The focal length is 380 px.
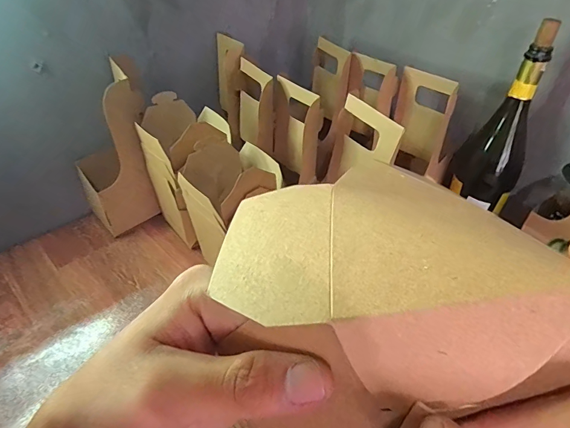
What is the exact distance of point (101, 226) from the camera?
0.577 m

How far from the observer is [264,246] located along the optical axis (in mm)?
147

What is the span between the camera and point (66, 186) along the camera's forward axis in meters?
0.584

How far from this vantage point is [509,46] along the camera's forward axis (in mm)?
568

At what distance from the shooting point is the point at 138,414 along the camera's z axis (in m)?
0.123

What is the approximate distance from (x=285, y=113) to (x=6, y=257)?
45.0cm

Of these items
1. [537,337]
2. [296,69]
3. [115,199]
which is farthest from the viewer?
[296,69]

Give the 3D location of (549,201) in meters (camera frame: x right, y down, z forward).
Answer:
(0.384, -0.018, 0.546)

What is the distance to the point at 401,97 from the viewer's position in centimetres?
59.7

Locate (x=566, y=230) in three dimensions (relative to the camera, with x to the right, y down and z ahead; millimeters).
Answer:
(368, 22, 491)

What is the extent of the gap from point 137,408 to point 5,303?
18.71 inches

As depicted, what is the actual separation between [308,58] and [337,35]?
0.345 ft

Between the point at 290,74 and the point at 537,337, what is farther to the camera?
the point at 290,74

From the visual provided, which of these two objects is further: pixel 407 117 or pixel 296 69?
pixel 296 69

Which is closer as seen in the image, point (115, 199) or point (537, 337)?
point (537, 337)

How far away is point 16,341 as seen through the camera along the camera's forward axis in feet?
1.454

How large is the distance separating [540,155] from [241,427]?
1.829 ft

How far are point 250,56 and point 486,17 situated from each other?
1.431 ft

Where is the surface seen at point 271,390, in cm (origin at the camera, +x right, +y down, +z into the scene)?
(-0.4, 5.8, 12.5)

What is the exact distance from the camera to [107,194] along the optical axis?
0.541 metres

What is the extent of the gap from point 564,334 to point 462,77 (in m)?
0.620

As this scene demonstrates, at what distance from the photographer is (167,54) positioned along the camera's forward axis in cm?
64.6

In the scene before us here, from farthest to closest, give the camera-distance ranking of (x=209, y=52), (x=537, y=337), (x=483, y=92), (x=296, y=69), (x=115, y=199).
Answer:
(x=296, y=69), (x=209, y=52), (x=483, y=92), (x=115, y=199), (x=537, y=337)
